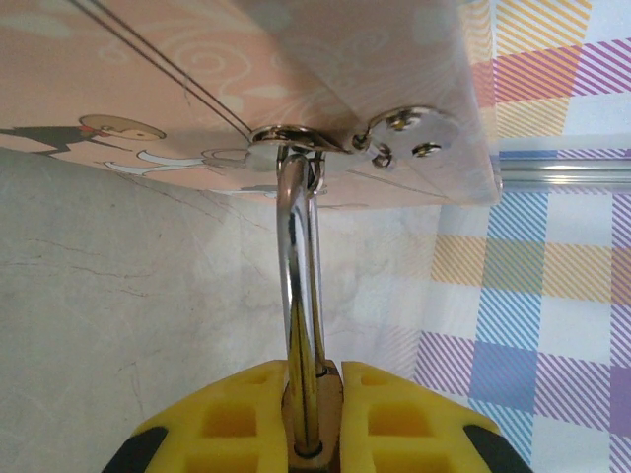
Which lies at the greater depth: the spot at [272, 240] or the spot at [61, 374]?
the spot at [272, 240]

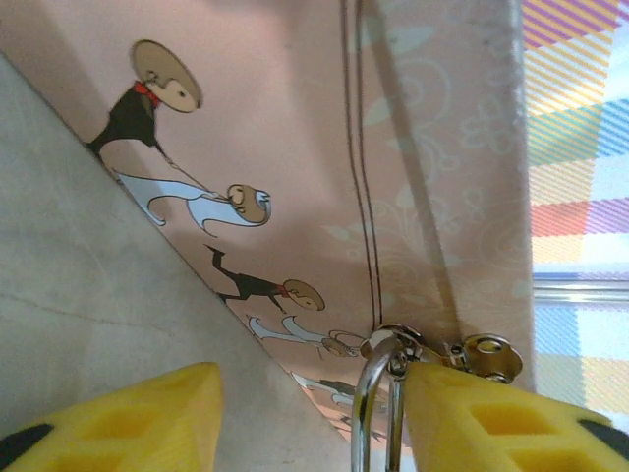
Which lies at the greater depth: the spot at [280, 159] or the spot at [547, 314]?
the spot at [547, 314]

